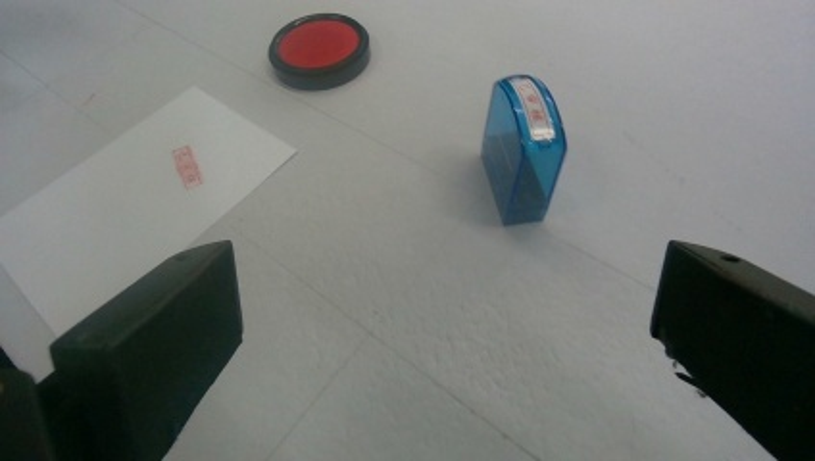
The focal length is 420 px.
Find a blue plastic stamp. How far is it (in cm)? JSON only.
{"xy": [525, 135], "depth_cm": 17.0}
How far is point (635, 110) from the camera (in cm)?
24.9
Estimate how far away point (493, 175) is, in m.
0.219
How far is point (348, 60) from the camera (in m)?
0.271
